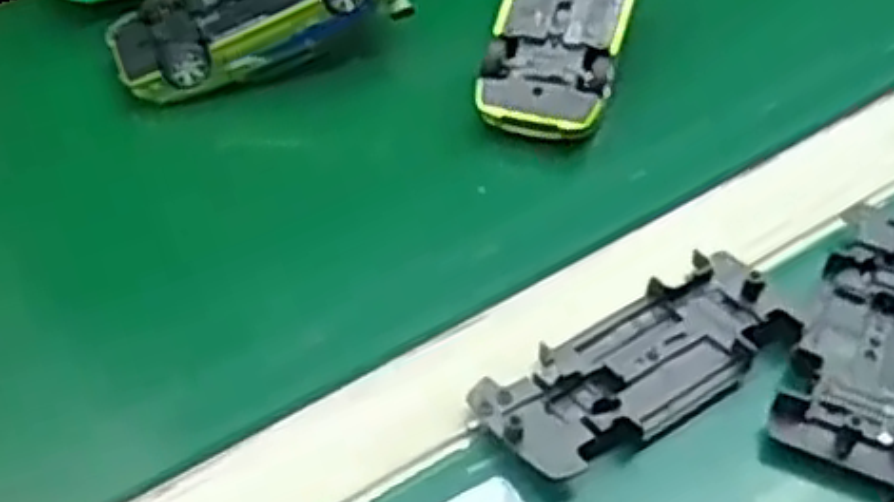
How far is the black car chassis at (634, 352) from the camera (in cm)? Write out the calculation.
Opposite edges: (494, 439), (764, 278)
True size ≈ 10.7 cm
Apparent size = √((764 − 494)² + (439 − 278)²) = 314 px
Focal length ≈ 1180 px
Distance from the camera = focal length × true size / apparent size = 1180 × 10.7 / 314 = 40.2 cm
